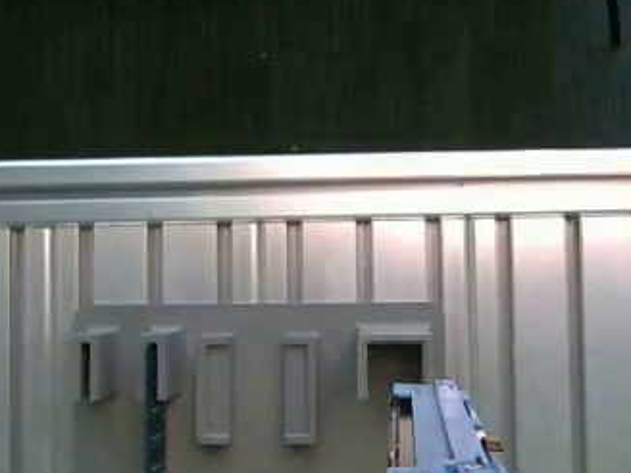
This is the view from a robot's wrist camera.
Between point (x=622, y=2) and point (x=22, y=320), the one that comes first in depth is point (x=22, y=320).
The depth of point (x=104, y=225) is 44.8 centimeters.
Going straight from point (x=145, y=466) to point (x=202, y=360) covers 6.1 centimeters.
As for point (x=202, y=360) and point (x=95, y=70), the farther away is point (x=95, y=70).
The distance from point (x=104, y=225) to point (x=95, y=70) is 94.6 centimeters.
